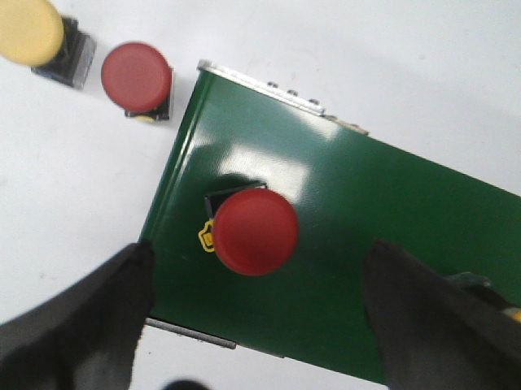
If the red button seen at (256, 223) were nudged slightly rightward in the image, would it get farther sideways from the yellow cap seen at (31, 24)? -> yes
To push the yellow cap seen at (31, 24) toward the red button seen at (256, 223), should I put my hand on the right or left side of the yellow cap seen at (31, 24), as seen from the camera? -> left
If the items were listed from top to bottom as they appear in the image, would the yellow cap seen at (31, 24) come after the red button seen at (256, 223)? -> no
